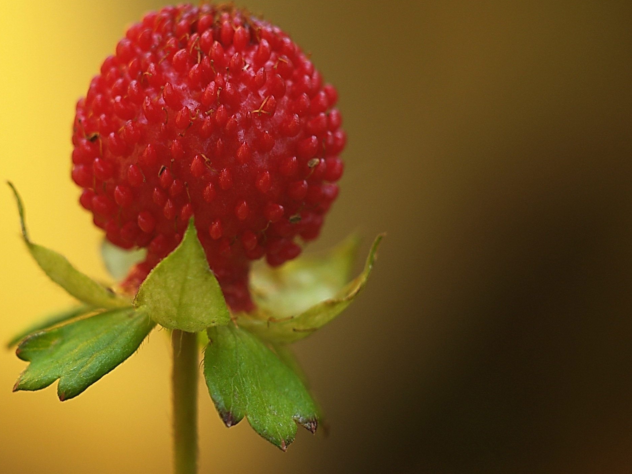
The breadth of the mock strawberry fruit is about 12 mm.
The mock strawberry fruit appears at a camera distance of 45 mm.
